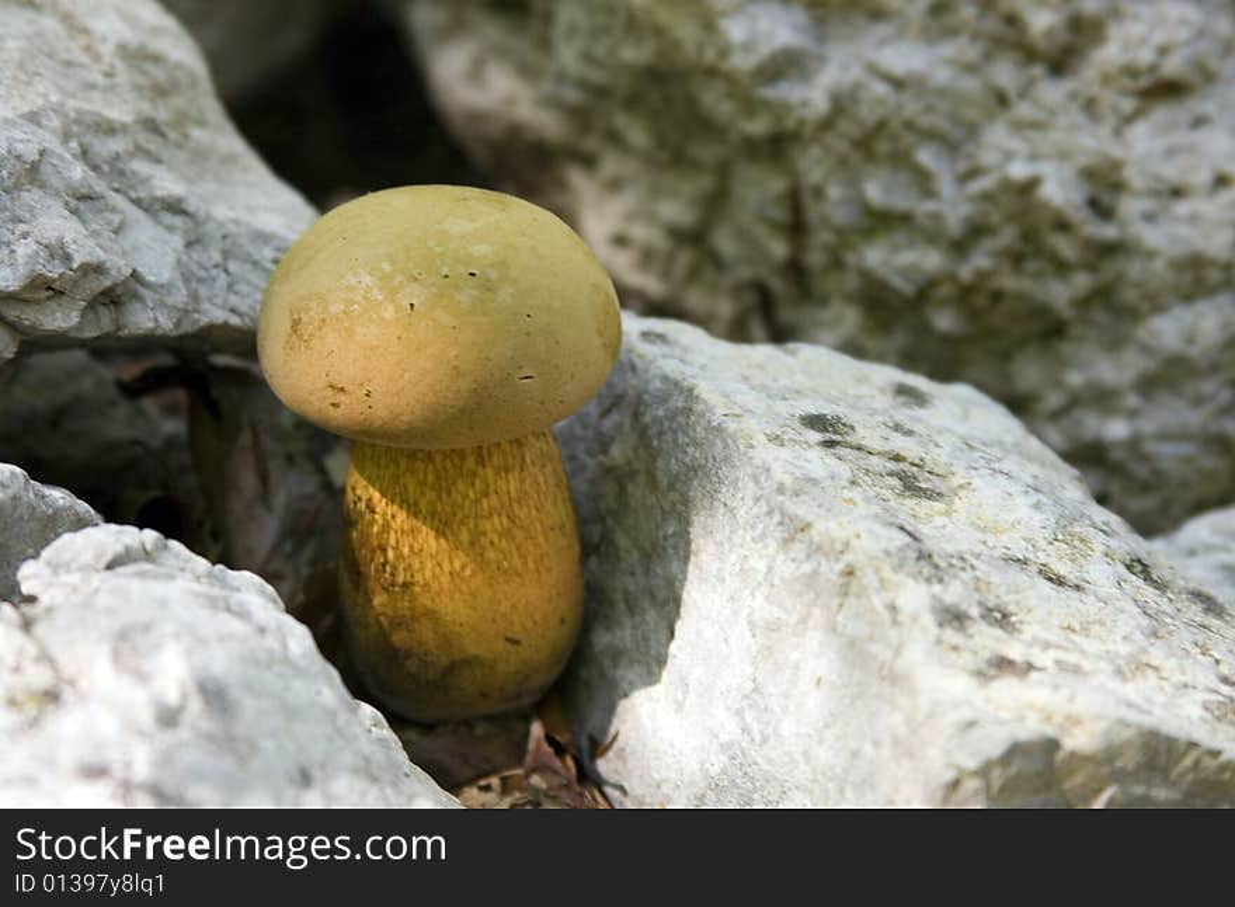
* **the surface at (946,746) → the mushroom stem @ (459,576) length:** 12cm.
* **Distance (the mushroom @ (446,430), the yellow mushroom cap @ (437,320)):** 2cm.
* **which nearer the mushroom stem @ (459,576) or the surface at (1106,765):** The surface at (1106,765).
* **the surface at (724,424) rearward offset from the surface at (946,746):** 6cm.
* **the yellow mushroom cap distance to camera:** 32cm.
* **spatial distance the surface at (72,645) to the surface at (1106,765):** 17cm.
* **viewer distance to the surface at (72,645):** 28cm.
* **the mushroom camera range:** 32cm.
